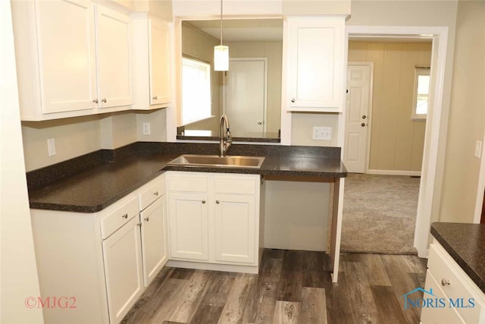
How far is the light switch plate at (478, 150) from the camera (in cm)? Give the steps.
Opposite edges: (479, 140), (477, 157)
True size ≈ 12.6 cm
Size in pixels = √((479 - 477)² + (157 - 140)²) = 17 px
Focal length ≈ 400 px
Depth = focal length × true size / size in pixels = 400 × 12.6 / 17 = 296.5 cm
